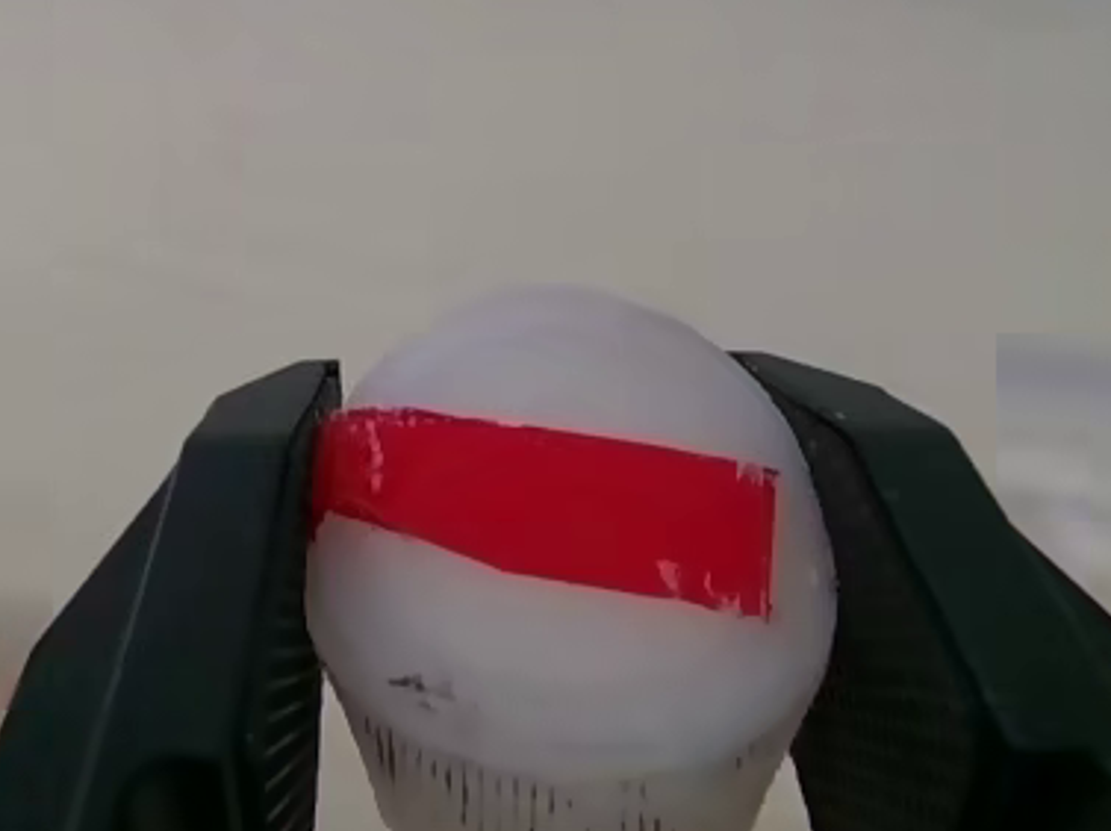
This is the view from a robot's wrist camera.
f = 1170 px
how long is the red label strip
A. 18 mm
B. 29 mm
B. 29 mm
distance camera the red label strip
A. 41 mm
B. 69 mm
B. 69 mm
